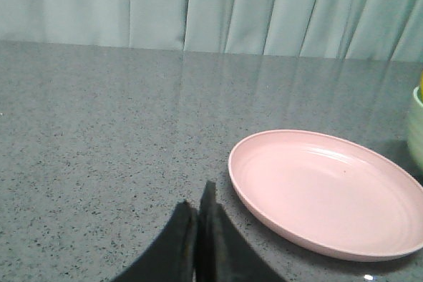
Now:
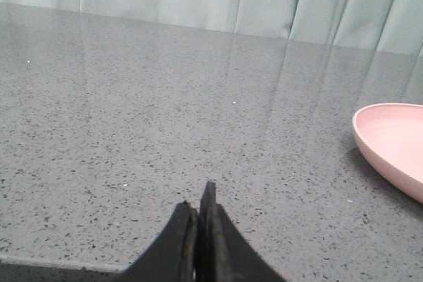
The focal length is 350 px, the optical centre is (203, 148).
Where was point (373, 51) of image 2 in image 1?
[261, 56]
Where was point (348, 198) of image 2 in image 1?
hidden
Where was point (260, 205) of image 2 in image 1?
hidden
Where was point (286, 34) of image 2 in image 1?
[180, 46]
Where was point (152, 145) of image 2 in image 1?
[40, 218]
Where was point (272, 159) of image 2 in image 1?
[161, 209]
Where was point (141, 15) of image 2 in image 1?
[26, 36]
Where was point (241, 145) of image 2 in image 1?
[132, 199]
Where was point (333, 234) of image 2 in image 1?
out of view
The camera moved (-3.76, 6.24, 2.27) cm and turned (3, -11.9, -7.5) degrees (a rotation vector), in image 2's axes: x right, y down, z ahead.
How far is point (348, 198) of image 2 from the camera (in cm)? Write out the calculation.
Same point in image 1: hidden, so can't triangulate
Estimated depth: about 25.6 cm
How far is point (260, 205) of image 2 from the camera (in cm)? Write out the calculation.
Same point in image 1: hidden, so can't triangulate
Estimated depth: about 23.7 cm
